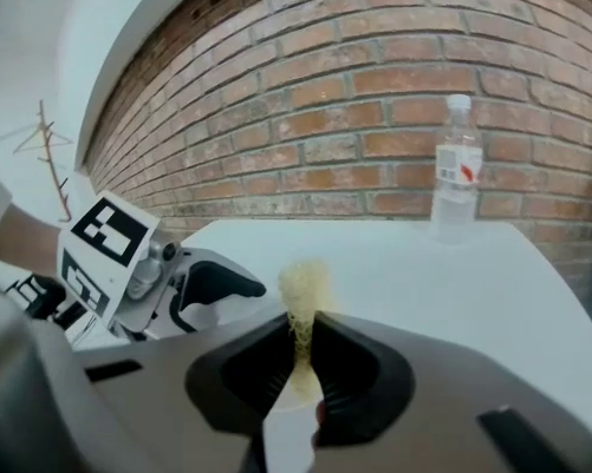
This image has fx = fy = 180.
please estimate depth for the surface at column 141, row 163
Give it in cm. Roughly 62.4 centimeters.
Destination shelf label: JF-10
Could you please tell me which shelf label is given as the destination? Shelf label JF-10.
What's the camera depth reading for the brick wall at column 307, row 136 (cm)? Close to 33.2 centimeters.
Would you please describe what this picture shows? A gripper in the foreground holds a pale yellow, mesh-like item over a white table, with another gripper bearing black-and-white markers on the left and a clear bottle standing near a brick wall.
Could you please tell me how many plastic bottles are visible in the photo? There is one plastic bottle visible.
